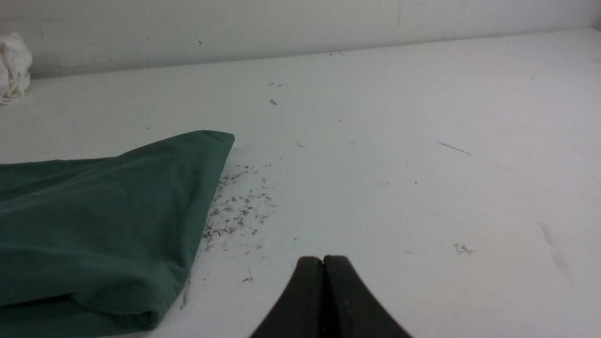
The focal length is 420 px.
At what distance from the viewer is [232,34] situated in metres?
0.727

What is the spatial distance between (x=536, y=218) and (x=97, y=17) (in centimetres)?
71.0

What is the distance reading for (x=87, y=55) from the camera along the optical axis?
29.28 inches

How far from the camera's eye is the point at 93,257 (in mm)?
300

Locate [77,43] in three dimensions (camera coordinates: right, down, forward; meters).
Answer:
(-0.397, -0.228, 0.732)

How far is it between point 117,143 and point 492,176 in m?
0.417

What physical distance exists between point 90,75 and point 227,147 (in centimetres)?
45.2

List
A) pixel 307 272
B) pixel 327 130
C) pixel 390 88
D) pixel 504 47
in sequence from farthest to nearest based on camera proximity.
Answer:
pixel 504 47 → pixel 390 88 → pixel 327 130 → pixel 307 272

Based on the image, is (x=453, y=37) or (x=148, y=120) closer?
(x=148, y=120)

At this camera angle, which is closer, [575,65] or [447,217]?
[447,217]

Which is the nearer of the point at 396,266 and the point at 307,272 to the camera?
the point at 307,272

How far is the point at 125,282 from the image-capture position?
0.920 ft

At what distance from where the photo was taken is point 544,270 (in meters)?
0.296

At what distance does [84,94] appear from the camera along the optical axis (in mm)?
663

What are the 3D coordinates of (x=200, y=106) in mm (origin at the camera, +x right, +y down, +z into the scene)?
(-149, -96, 586)

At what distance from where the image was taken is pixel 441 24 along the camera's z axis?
723mm

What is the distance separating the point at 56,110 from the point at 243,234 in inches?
17.08

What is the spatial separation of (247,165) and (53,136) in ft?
0.921

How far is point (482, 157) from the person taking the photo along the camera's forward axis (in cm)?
42.1

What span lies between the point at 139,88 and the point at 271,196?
39.0 cm

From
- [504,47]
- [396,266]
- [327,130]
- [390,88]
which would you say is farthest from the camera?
[504,47]

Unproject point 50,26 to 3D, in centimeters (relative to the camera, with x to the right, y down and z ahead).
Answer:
(-43.4, -25.2, 71.4)

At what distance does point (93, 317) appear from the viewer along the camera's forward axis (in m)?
0.286
